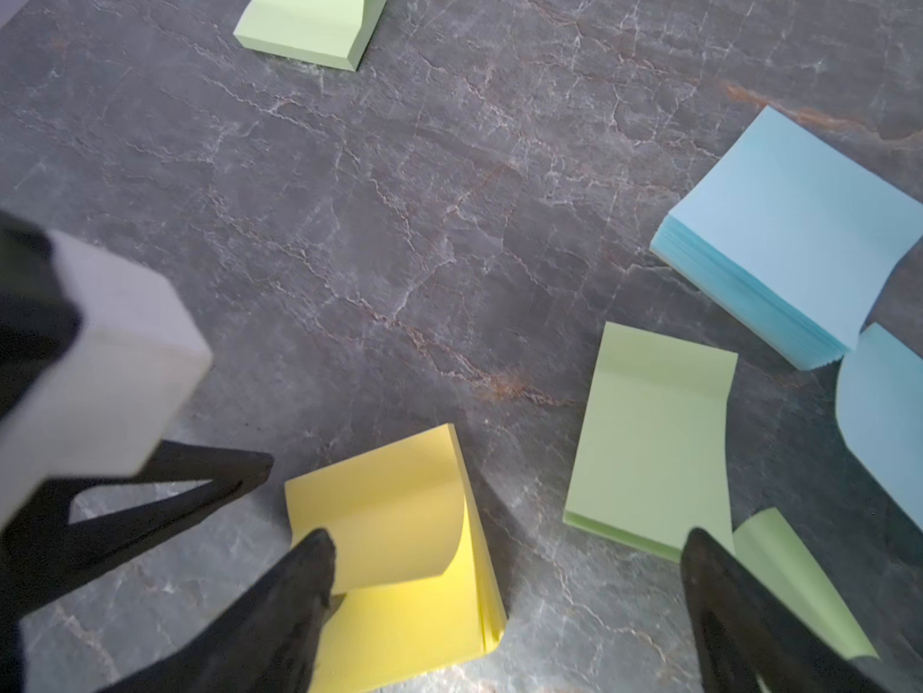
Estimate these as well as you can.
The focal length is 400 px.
If the thin green page at (647, 490) were pushed toward the right edge of the photo, would it get horizontally farther from the curled yellow page at (420, 617)?
Yes.
If the image were rotated by 180 degrees, would the blue page at (788, 209) lie to the left or right of the curled yellow page at (420, 617)?
Left.
If the picture were mirrored vertically, on which side of the blue page at (788, 209) would the thin green page at (647, 490) show up, right or left?
Left.
